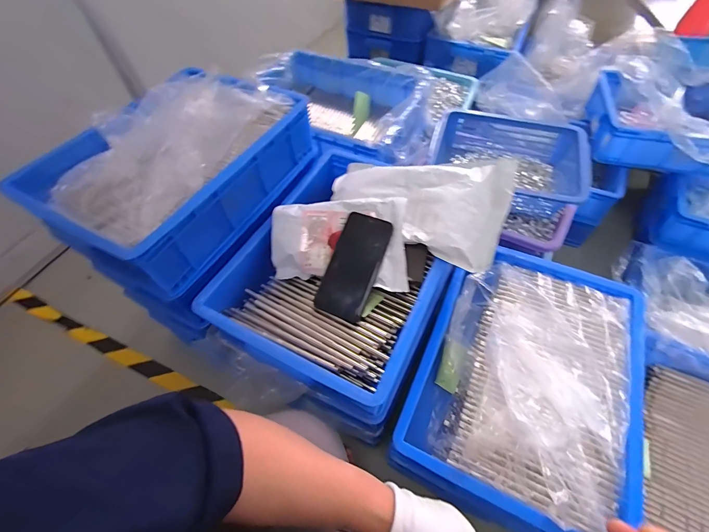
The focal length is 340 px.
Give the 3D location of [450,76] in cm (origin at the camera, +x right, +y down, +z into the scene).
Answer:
(31.8, -62.8, 111.2)

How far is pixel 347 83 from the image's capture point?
2.956ft

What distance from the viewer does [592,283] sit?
621 millimetres

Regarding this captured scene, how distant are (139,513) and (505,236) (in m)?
0.734

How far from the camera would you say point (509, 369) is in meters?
0.501

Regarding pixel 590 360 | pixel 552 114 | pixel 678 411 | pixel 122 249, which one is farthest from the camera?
pixel 552 114

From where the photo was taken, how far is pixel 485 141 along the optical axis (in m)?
0.927

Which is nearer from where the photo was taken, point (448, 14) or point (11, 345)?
point (11, 345)

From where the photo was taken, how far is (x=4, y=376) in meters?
0.924

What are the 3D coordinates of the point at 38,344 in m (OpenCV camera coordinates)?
(-0.898, 0.224, 0.956)

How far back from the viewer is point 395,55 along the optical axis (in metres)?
1.227

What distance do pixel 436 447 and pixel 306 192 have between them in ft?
1.560

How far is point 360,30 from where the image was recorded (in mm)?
1201

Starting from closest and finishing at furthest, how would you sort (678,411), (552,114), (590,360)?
(590,360) → (678,411) → (552,114)

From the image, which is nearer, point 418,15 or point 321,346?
point 321,346

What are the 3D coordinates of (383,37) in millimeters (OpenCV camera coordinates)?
(104, -807, 1186)

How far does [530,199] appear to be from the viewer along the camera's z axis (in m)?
0.715

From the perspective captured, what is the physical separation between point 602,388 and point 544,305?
14.3 cm

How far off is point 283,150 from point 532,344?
20.76 inches

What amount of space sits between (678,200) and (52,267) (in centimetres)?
178.5

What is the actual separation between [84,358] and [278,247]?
31.34 inches

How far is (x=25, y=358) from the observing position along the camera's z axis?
94.5cm

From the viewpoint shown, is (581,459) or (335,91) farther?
(335,91)
